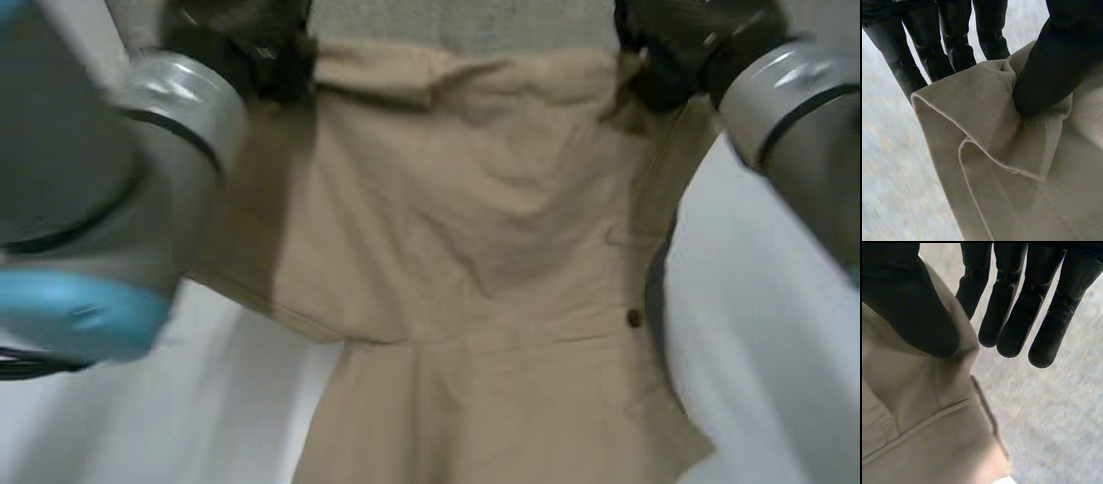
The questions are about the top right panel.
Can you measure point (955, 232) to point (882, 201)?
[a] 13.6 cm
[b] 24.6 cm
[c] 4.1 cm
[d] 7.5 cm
b
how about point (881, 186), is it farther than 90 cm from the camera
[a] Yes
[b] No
b
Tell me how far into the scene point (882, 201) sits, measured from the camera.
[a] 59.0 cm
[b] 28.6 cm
a
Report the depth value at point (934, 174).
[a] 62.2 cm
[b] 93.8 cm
a
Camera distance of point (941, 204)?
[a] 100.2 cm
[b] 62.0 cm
b
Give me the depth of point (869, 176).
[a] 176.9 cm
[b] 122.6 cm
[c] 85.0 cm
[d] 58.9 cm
d
